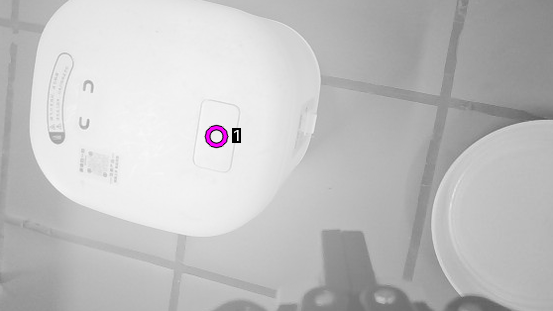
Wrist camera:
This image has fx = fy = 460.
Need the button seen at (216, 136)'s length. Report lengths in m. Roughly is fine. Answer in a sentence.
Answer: End to end, the button seen at (216, 136) spans about 0.05 m.
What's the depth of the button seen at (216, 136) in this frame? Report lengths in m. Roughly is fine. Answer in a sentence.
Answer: From the look of it, the button seen at (216, 136) is 0.30 m from the camera.
